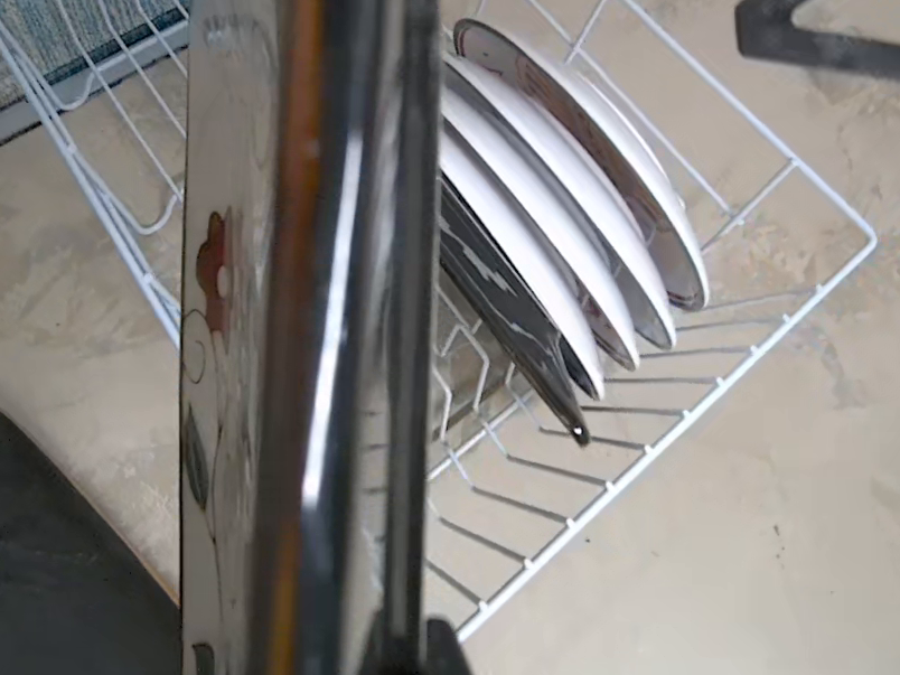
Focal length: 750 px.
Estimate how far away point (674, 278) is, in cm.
34.3
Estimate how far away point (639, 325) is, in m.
0.328
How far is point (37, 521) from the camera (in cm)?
40.5
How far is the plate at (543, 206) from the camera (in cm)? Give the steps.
Physical size: about 12.7 cm
Opposite edges: (461, 94), (637, 349)
Apparent size = sqrt((637 - 461)^2 + (349 - 94)^2) = 310 px
Distance from the camera = focal length * physical size / apparent size = 750 * 12.7 / 310 = 30.7 cm
